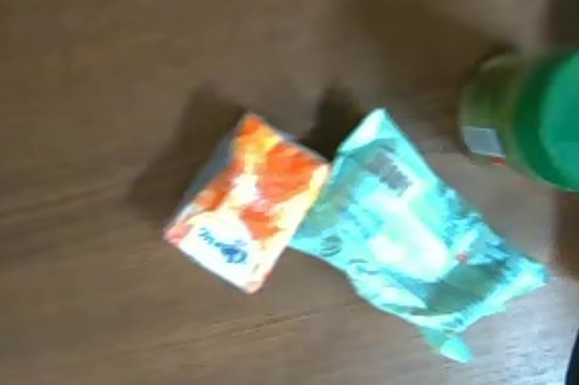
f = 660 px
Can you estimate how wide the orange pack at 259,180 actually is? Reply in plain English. It's about 5.6 centimetres across.
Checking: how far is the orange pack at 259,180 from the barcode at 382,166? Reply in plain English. Approximately 6.2 centimetres.
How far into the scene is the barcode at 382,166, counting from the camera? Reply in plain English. About 32.9 centimetres from the camera.
